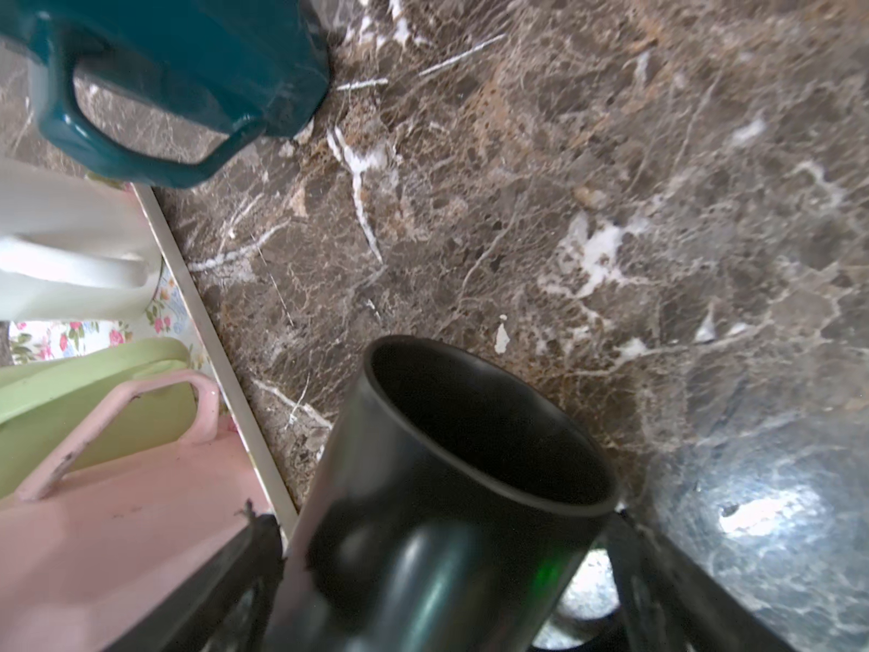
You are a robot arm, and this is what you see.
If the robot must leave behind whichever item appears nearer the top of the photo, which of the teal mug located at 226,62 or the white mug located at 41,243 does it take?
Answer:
the white mug
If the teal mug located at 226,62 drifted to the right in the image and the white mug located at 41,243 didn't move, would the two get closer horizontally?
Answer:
no
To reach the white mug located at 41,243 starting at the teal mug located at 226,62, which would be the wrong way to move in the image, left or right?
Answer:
right
